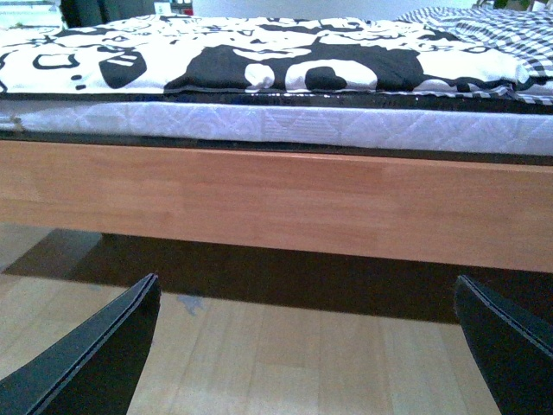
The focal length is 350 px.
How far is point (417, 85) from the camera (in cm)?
46.7
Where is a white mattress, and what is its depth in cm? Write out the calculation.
Location: (358, 127)
Opposite edges: (275, 141), (277, 106)
Size in the image = sqrt((277 - 275)^2 + (141 - 106)^2) = 35 px
Physical size: about 4.9 cm
Distance from the camera = focal length * physical size / size in the image = 350 * 4.9 / 35 = 49.0 cm
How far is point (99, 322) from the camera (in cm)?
7.7
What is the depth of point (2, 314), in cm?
87.9
